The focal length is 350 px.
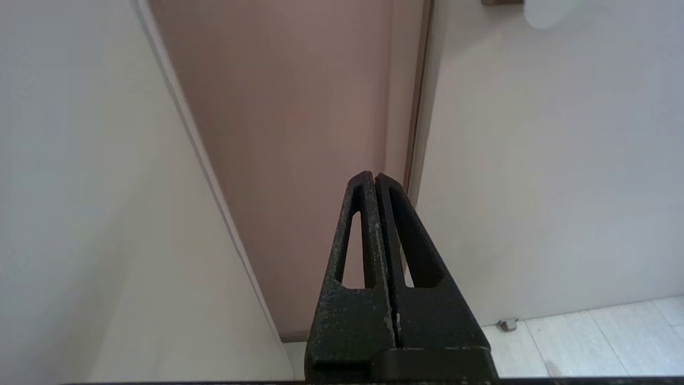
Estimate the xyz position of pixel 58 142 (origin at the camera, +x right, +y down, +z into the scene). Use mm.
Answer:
(-174, -33, 213)

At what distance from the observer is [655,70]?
441mm

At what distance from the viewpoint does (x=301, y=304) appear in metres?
0.88

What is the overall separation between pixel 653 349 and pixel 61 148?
1.36 meters

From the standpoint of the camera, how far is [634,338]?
38.95 inches

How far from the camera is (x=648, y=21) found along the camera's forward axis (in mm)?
394

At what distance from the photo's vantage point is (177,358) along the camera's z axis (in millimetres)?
327

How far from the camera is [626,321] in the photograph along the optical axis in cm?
101.7

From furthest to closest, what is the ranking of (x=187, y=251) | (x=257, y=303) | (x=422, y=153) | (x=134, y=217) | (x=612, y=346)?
1. (x=612, y=346)
2. (x=257, y=303)
3. (x=422, y=153)
4. (x=187, y=251)
5. (x=134, y=217)

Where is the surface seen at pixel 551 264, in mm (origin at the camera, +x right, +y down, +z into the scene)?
(443, 142, 741)

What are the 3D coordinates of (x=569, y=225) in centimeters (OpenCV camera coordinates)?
(42.2, 5.3, 65.0)

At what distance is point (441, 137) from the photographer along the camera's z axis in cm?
46.9

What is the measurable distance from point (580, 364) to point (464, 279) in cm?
53.6

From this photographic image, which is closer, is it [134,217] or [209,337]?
[134,217]

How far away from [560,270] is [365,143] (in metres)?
0.55

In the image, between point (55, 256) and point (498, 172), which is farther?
point (498, 172)

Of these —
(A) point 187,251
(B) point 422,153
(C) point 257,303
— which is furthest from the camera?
(C) point 257,303

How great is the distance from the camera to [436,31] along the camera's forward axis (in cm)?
38.7

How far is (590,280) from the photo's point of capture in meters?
0.81

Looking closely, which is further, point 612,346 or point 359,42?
point 612,346

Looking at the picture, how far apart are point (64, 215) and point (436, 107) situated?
0.38 metres

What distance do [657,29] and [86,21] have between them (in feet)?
1.88

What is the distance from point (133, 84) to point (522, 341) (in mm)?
1101
